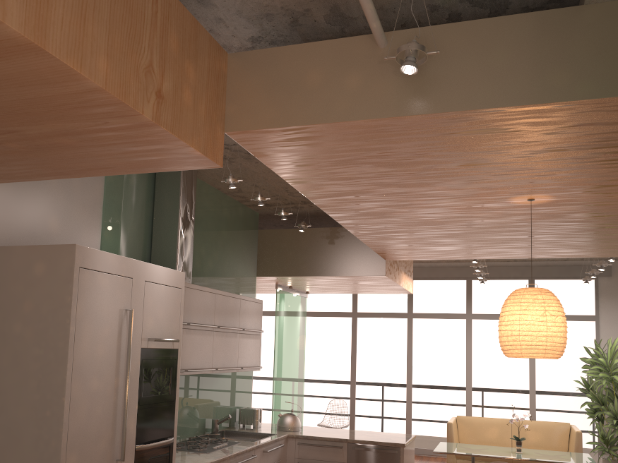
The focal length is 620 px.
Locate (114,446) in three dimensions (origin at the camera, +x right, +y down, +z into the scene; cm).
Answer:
(-112, 124, 347)

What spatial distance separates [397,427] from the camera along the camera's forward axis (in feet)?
35.7

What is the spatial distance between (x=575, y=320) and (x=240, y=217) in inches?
251

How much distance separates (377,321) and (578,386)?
348cm

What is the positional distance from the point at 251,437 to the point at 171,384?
244 cm

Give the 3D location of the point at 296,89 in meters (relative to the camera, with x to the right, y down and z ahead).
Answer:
(-0.06, -0.66, 2.96)

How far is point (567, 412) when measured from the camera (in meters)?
10.1

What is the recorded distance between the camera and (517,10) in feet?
10.1

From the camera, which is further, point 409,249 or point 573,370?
point 573,370

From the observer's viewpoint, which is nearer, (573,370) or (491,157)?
(491,157)

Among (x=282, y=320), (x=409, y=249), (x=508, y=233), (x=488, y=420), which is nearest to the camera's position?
(x=508, y=233)

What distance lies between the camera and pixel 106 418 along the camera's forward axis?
11.2ft

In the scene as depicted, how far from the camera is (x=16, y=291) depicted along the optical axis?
3.31m

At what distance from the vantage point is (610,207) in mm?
4324

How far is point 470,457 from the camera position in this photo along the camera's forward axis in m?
8.71

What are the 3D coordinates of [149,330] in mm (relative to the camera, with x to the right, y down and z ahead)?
(-1010, 627, 3877)

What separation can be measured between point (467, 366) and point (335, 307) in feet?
8.49

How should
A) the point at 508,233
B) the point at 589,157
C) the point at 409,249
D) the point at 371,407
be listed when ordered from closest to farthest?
the point at 589,157 → the point at 508,233 → the point at 409,249 → the point at 371,407

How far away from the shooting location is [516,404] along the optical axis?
10388 millimetres

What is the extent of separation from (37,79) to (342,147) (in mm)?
1570

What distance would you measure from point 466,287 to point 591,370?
2657mm

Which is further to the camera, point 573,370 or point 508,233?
point 573,370

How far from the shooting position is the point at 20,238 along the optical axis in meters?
3.83
